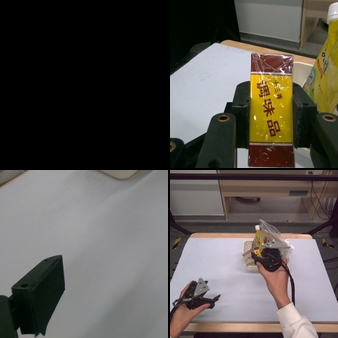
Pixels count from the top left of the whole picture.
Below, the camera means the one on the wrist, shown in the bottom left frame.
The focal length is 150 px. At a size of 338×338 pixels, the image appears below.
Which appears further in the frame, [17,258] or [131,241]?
[17,258]

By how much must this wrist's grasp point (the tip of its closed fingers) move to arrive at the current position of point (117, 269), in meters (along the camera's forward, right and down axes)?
(0.063, 0.012, 0.011)

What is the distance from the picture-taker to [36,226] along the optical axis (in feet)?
0.879

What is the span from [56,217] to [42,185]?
113 millimetres

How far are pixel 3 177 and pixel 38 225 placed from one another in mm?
1680

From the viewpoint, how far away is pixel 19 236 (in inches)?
10.51

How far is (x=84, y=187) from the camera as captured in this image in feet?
0.913

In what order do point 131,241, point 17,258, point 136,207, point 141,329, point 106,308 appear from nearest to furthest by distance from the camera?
point 141,329 → point 106,308 → point 131,241 → point 136,207 → point 17,258

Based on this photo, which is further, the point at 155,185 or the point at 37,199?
the point at 37,199

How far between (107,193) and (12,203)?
19.7 centimetres

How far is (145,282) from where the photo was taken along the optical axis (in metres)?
0.154

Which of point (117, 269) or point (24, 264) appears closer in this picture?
point (117, 269)

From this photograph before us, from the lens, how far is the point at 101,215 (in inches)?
9.01

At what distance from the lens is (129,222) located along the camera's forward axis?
202 mm

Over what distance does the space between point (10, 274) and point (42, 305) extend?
6.85 inches

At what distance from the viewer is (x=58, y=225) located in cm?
24.9

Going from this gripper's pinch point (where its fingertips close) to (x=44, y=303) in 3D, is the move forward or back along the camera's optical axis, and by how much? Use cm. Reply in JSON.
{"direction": "back", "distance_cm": 3.3}

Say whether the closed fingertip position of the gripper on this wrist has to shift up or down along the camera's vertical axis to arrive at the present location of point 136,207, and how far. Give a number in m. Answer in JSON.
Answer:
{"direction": "up", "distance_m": 0.076}

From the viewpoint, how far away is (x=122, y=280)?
164 millimetres

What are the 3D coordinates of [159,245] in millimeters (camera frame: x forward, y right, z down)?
(169, 90, -10)

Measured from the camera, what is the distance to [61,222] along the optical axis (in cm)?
25.2

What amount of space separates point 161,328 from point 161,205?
158 millimetres

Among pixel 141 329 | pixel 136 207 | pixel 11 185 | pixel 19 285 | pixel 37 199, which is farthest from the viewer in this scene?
pixel 11 185

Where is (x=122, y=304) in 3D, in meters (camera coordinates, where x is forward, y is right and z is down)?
(0.152, 0.040, 0.052)

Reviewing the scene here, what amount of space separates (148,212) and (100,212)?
0.237 feet

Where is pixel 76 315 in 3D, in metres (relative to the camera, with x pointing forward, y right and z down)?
(0.164, -0.007, 0.066)

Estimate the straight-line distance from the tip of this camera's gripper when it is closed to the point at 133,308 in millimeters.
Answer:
63
